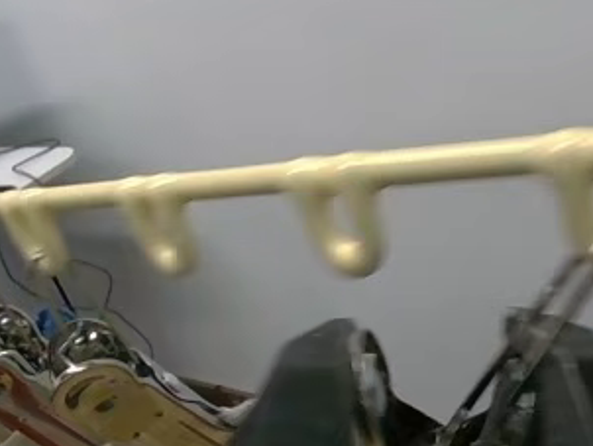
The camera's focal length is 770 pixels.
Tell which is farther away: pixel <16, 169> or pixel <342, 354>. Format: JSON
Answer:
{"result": "pixel <16, 169>"}
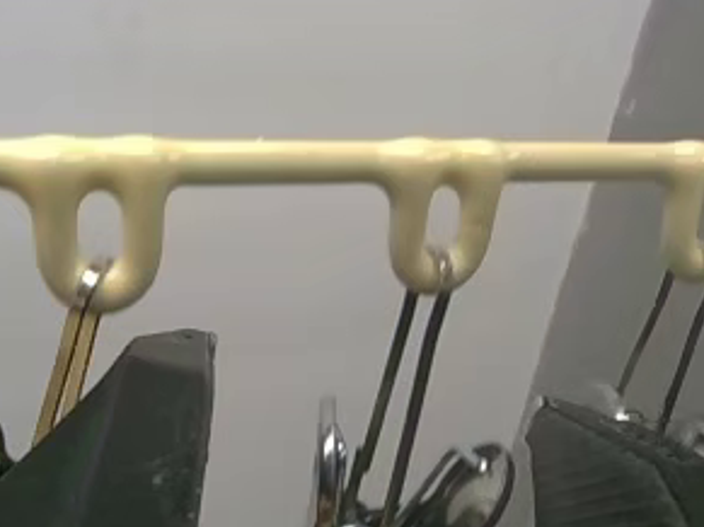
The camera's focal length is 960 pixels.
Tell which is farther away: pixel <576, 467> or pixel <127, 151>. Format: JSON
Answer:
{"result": "pixel <127, 151>"}
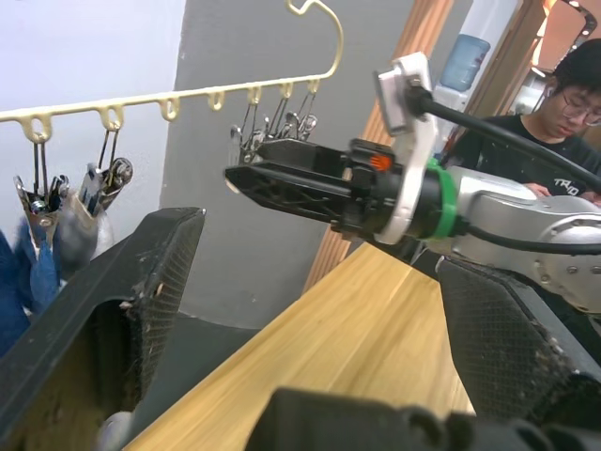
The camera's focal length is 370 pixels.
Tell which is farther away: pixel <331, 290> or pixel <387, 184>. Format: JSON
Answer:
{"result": "pixel <331, 290>"}
